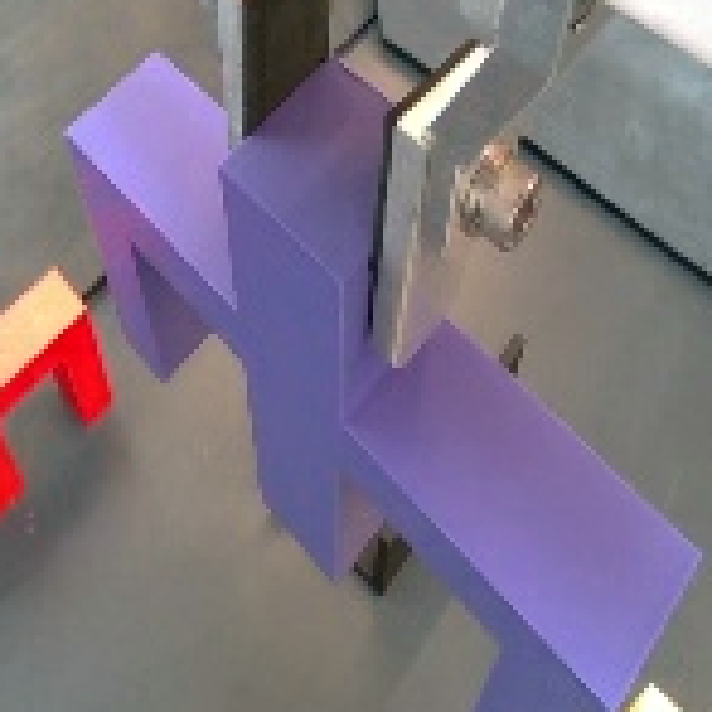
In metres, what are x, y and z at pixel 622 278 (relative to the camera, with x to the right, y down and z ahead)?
(0.170, -0.037, 0.506)

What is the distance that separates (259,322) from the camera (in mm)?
172

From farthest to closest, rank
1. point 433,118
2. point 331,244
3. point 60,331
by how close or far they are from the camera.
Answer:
point 60,331 > point 331,244 > point 433,118

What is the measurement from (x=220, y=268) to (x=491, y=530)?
0.080 meters

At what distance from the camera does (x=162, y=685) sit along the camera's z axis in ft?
1.212

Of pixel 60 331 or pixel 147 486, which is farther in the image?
pixel 147 486

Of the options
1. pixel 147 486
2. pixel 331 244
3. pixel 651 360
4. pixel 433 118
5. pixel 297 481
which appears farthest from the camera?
pixel 651 360

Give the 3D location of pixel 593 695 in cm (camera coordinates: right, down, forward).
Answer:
(4.5, 4.8, 14.5)

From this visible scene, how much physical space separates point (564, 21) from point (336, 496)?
0.362 feet

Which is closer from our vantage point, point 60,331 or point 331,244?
point 331,244

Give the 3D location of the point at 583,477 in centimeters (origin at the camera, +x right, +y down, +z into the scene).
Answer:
(4.8, 1.9, 16.4)

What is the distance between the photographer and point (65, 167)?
45.7 cm

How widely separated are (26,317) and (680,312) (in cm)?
39.2

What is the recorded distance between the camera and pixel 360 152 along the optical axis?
0.152 meters

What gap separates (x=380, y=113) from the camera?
0.157 m

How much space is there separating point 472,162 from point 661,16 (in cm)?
5.5

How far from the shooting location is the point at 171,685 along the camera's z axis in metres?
0.370

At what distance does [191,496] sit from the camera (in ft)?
1.369

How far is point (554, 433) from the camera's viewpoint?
0.168 m

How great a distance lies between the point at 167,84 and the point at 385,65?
1.311 ft

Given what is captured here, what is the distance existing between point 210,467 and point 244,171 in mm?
294

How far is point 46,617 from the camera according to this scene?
1.249ft

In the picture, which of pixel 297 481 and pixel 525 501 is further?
pixel 297 481
